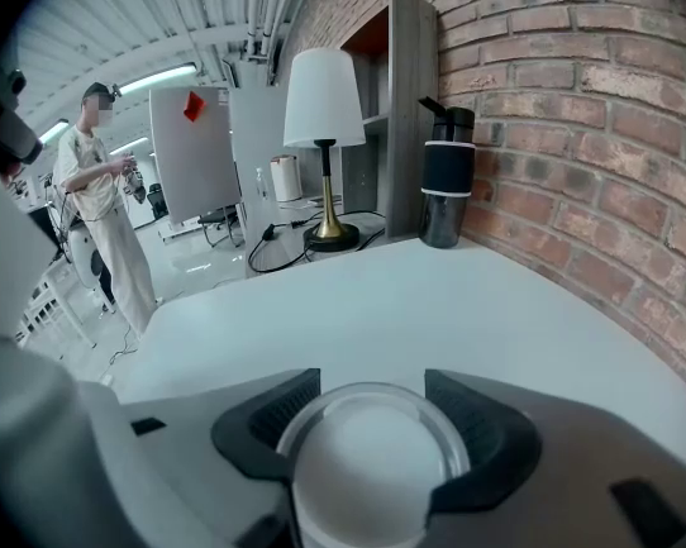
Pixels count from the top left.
* **more distant: the point at [270, 204] or the point at [441, 105]:** the point at [270, 204]
* **straight-line distance the point at [400, 175] to the point at [438, 349]:** 37.1 cm
* **nearest pick (the point at [265, 112], the point at [438, 349]):** the point at [438, 349]
* **the point at [441, 105]–the point at [525, 229] distance:** 25.7 cm
